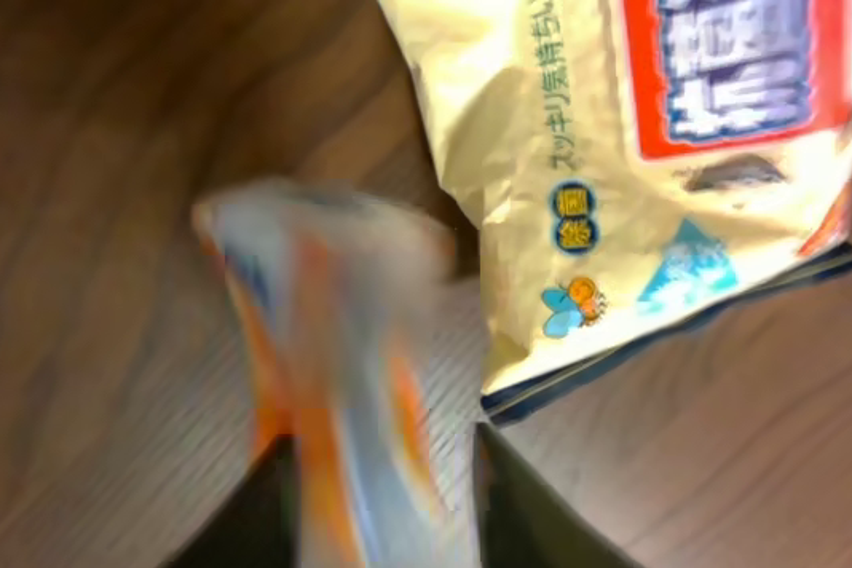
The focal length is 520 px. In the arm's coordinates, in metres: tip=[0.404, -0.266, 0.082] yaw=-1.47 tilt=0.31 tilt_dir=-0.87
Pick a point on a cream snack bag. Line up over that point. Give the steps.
Cream snack bag: at (634, 160)
Going straight down, the gripper lands at: (309, 322)
Offset right in the image ~ 0.080 m
Offset up in the image ~ 0.055 m
Image right, in the arm's axes = (cos(yaw), sin(yaw)) = (cos(-1.47), sin(-1.47)) = (0.101, -0.995)
Image up, in the arm's axes = (-sin(yaw), cos(yaw)) = (0.995, 0.101)
Move = offset right * image right + offset up * image up = 0.080 * (0.101, -0.995) + 0.055 * (0.995, 0.101) = (0.063, -0.074) m
Target = tip + move = (0.404, -0.266) + (0.063, -0.074) = (0.467, -0.340) m
Length of the move = sqrt(0.063**2 + (-0.074)**2) = 0.097 m
Lined up before the move (within 0.02 m)? 0.097 >= 0.02, so no
